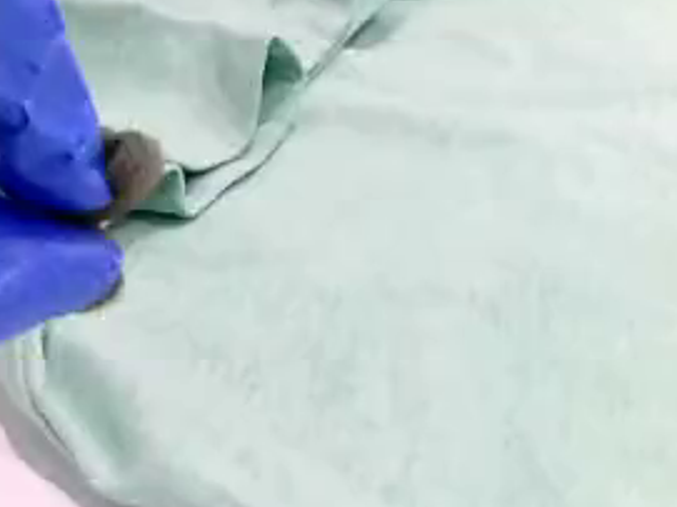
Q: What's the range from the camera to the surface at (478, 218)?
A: about 166 millimetres
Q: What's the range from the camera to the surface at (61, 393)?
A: about 133 millimetres
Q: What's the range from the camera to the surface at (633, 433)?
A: about 129 millimetres
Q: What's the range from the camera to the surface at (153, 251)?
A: about 159 millimetres
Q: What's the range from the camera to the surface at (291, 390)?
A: about 135 millimetres
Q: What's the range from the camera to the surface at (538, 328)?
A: about 145 millimetres
